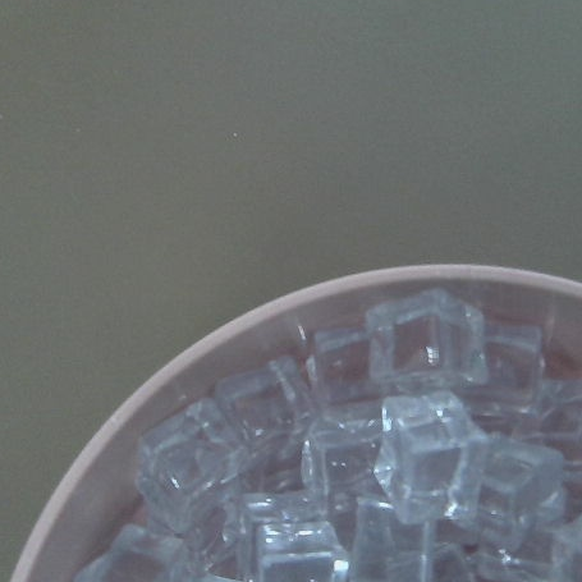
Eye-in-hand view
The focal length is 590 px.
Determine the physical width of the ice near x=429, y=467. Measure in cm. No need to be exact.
It's about 3 cm across.

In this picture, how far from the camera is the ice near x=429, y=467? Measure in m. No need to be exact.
That's 0.16 m.

